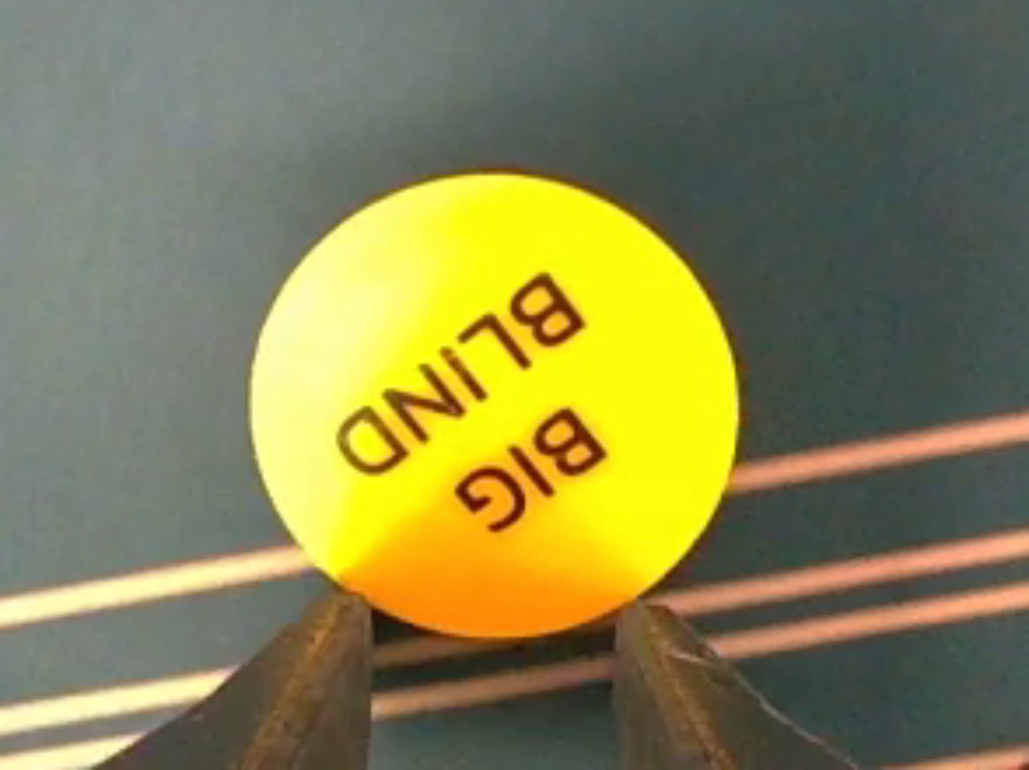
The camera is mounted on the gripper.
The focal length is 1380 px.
Q: Measure the width of the orange BIG BLIND button from the image. I need it in millimeters. Leave out the unit.
A: 48
